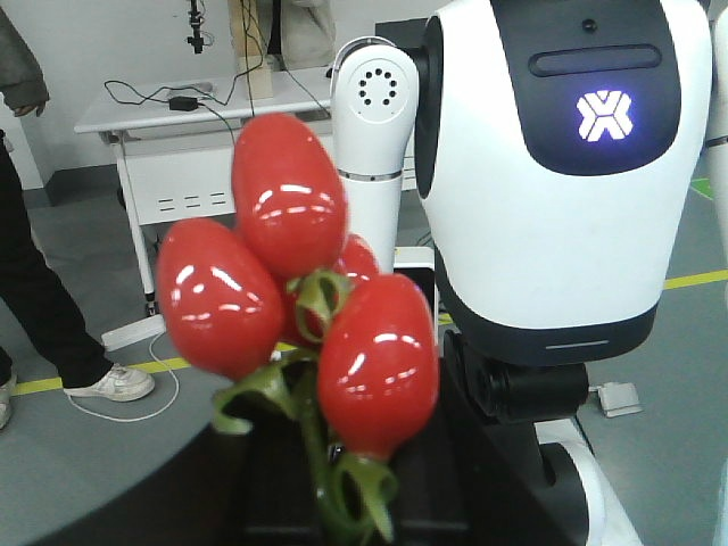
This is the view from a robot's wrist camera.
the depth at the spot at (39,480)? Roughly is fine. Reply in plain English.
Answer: I'd say 5 feet.
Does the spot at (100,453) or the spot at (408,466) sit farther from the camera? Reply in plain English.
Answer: I think the spot at (100,453).
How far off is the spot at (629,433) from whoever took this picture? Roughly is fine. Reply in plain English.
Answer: Depth: 5 feet.
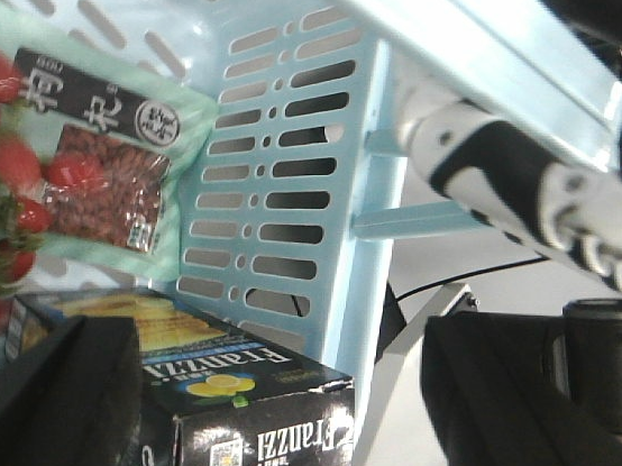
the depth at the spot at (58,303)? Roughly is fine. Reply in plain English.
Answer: I'd say 1 foot.
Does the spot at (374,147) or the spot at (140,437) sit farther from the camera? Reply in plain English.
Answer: I think the spot at (374,147).
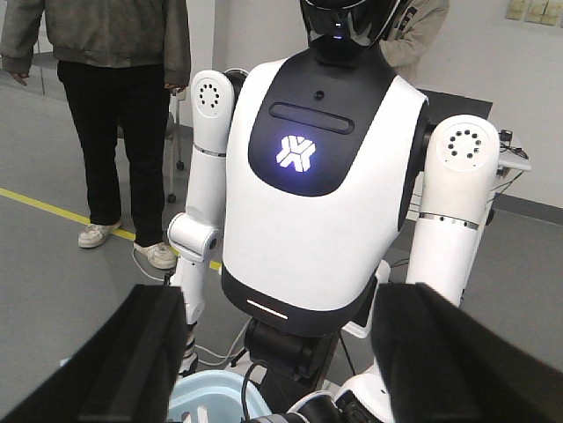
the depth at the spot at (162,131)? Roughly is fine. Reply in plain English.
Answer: I'd say 7 feet.
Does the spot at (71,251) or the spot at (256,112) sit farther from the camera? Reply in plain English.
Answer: I think the spot at (71,251).
